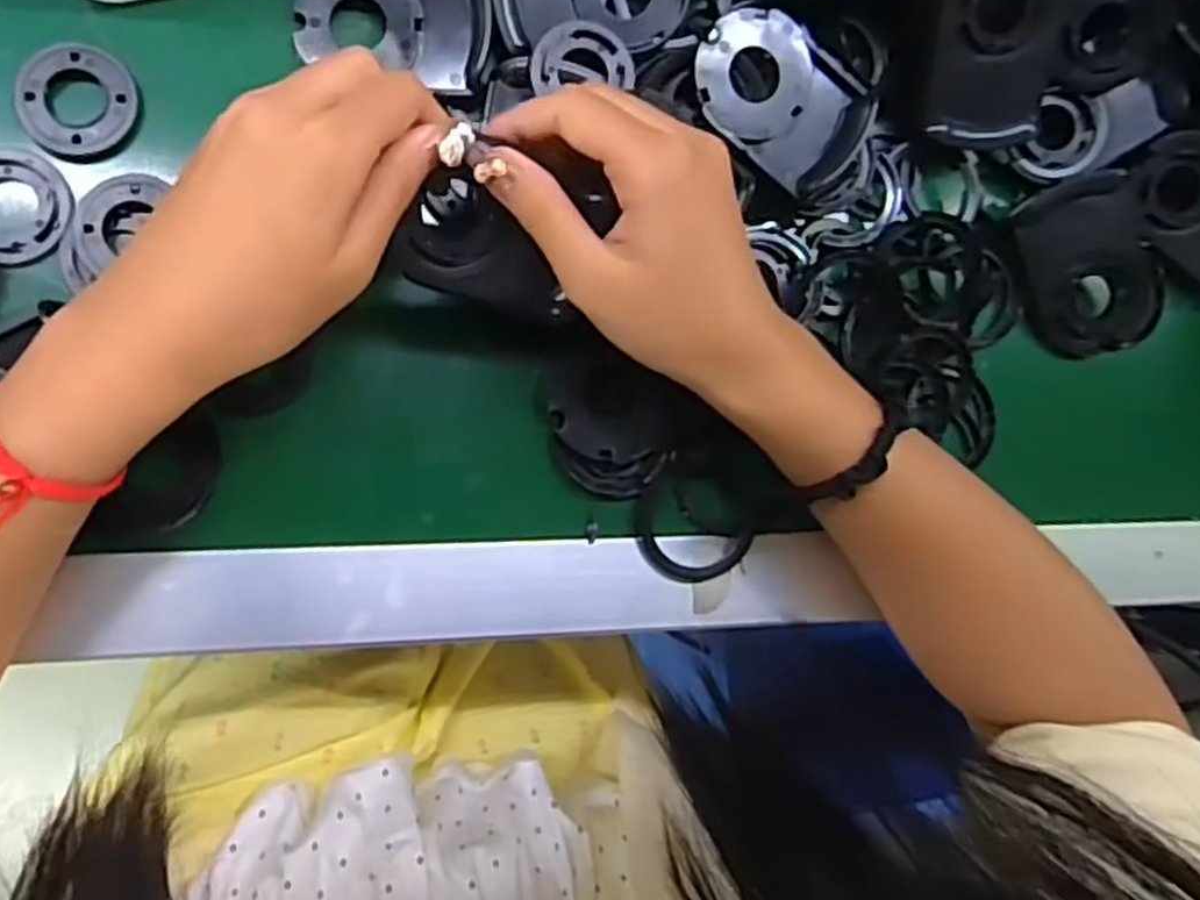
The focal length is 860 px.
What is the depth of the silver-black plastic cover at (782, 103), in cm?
37.1
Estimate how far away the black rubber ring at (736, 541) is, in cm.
36.8
